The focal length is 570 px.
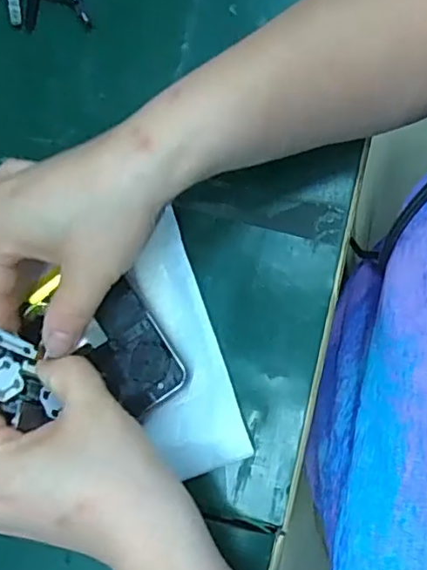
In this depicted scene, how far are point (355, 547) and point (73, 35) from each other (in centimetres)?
36.8

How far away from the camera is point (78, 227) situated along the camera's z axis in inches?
11.11

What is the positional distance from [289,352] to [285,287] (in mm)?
41

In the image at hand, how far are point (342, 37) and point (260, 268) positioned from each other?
0.471ft

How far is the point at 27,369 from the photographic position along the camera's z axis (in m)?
0.32

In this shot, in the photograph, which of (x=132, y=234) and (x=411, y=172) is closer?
(x=132, y=234)

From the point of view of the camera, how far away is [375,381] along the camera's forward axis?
25.7 cm

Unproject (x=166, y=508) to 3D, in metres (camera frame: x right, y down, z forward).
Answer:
(-0.020, 0.107, 0.282)

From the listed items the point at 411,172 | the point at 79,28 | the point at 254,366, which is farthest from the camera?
the point at 411,172

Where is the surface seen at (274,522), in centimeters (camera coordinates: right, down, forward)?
(3.8, 13.9, 33.5)

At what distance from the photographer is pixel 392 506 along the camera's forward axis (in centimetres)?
22.1

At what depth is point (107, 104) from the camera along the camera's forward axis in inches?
15.50

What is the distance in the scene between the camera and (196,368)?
34.9cm

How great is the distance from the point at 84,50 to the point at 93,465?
279 mm

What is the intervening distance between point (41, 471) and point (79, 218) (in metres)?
0.12

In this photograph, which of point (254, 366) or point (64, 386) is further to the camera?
point (254, 366)

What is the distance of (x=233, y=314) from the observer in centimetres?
35.6

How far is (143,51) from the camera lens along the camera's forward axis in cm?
39.7

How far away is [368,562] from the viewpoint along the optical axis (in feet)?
0.74

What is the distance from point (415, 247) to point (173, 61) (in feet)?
0.76

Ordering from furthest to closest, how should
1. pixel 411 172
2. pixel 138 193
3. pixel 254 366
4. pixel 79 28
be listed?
pixel 411 172 → pixel 79 28 → pixel 254 366 → pixel 138 193

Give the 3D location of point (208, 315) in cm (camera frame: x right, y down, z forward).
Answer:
(-0.1, 1.9, 35.4)

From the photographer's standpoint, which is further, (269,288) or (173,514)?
(269,288)
